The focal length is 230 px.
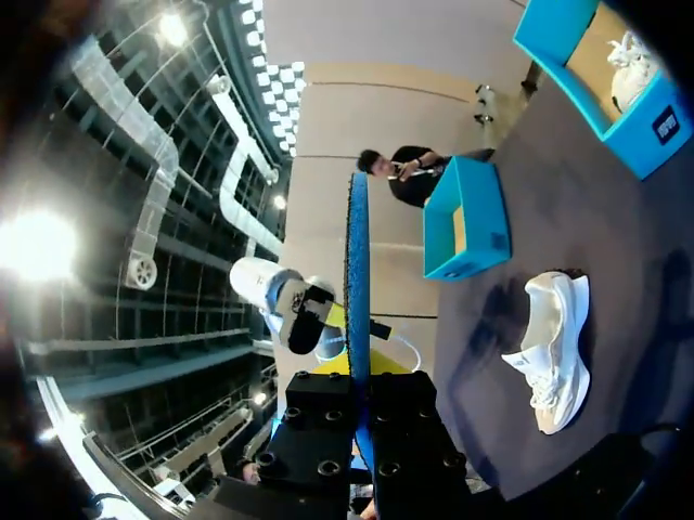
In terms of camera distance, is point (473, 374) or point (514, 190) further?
point (473, 374)

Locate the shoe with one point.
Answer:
[554, 347]

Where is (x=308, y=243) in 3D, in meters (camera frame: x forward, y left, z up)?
(2.047, 0.494, 0.213)

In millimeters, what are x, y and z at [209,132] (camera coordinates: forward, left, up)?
(3865, 3661, 3212)

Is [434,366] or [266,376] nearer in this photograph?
[434,366]

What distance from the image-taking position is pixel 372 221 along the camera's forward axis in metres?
2.069

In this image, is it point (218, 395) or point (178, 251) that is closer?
point (178, 251)

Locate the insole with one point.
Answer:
[358, 271]

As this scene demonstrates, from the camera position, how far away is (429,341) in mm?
1775

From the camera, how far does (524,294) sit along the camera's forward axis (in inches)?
17.12

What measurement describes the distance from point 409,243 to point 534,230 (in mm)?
1699

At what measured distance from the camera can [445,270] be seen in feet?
2.281

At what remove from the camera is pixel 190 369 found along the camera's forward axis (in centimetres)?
365.4

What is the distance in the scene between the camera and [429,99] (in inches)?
69.99

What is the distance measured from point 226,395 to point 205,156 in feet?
21.049

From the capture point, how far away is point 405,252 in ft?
6.779

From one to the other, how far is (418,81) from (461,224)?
1.884 m

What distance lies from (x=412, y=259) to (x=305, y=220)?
1.052 m

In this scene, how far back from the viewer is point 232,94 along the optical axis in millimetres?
3746
